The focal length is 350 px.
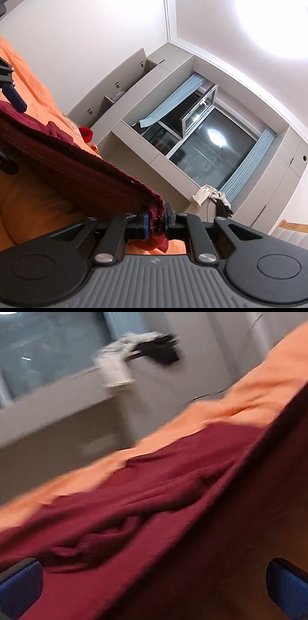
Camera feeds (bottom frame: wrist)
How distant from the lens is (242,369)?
2.198m

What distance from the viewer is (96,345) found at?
9.296 feet

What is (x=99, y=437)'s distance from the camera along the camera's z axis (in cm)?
258.1

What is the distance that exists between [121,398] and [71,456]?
72.5cm

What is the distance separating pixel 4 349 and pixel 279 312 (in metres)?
2.160

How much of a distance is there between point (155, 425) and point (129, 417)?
16.9cm

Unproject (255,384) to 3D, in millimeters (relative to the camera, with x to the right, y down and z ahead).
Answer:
(227, -184, 747)

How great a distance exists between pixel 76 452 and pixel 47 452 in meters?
0.213

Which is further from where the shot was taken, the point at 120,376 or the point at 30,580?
the point at 120,376

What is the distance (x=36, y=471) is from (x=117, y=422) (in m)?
0.706

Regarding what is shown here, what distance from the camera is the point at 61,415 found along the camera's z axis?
77.64 inches

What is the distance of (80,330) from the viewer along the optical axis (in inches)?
109.58

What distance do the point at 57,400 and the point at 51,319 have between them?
1187 mm

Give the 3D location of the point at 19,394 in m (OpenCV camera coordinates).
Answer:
(-1.096, -0.588, 2.655)

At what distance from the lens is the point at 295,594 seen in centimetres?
11.0

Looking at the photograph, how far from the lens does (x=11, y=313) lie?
2.593 m

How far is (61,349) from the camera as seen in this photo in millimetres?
2750

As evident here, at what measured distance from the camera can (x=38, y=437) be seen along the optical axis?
8.090 feet

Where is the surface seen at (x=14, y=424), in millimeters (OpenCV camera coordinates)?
(-807, -244, 1908)
